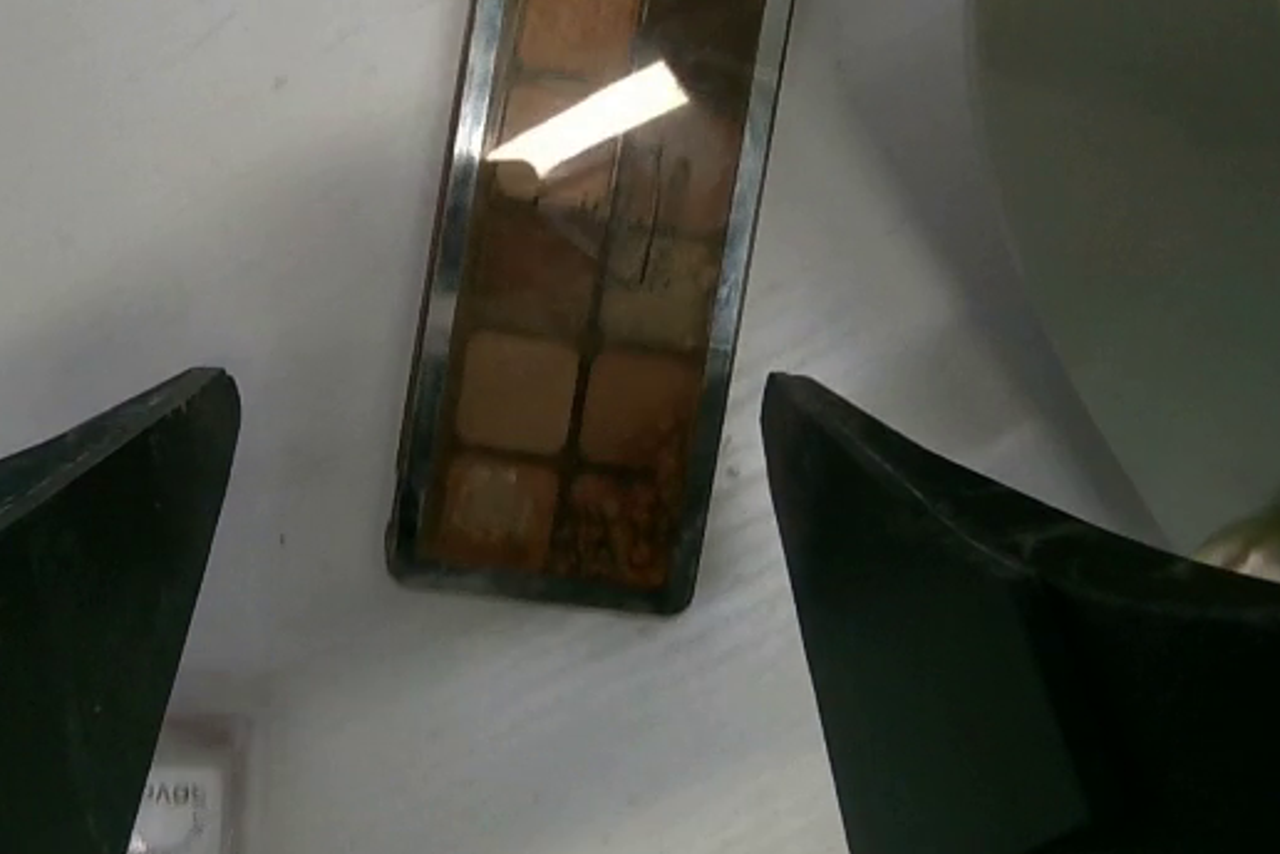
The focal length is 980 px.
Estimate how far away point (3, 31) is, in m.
0.158
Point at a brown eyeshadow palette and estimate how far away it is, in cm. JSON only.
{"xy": [599, 202], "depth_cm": 16.0}
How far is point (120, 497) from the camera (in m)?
0.111
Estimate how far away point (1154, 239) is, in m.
0.107
